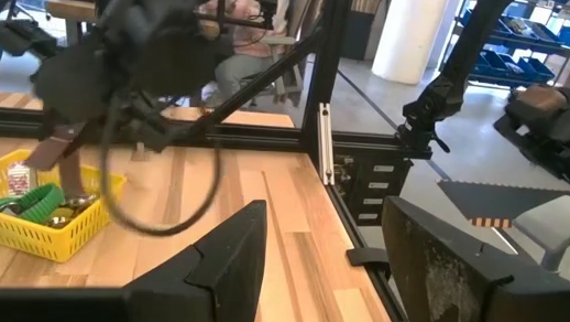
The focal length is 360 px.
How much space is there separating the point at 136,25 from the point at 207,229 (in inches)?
11.20

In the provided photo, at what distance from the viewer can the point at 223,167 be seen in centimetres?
61.7

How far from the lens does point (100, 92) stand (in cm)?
30.1

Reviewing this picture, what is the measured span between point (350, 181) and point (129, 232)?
46.1cm

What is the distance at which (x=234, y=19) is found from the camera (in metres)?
1.89

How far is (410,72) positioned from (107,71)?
4.44m

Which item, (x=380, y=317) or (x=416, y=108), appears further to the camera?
(x=416, y=108)

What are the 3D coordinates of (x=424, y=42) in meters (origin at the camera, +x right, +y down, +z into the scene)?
(1.644, -1.398, 4.099)

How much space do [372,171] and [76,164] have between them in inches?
21.68

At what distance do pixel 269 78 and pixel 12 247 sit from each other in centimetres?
42.2

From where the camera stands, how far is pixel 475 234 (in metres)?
2.01

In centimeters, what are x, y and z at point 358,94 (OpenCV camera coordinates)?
(82.1, -74.8, 394.9)

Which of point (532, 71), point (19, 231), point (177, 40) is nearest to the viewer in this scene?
point (177, 40)

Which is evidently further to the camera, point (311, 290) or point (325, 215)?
point (325, 215)

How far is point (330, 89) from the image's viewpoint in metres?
0.65

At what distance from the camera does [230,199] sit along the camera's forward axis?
542mm

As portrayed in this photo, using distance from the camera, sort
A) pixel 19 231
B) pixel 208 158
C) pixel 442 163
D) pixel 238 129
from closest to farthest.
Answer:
pixel 19 231 → pixel 208 158 → pixel 238 129 → pixel 442 163

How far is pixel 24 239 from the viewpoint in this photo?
1.255 feet

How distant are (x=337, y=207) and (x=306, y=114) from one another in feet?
0.66

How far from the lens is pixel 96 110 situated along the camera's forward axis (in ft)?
1.00

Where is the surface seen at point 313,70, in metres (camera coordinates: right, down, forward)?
(0.051, -0.164, 0.638)

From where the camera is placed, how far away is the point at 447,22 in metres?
4.36

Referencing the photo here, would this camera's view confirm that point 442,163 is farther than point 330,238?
Yes
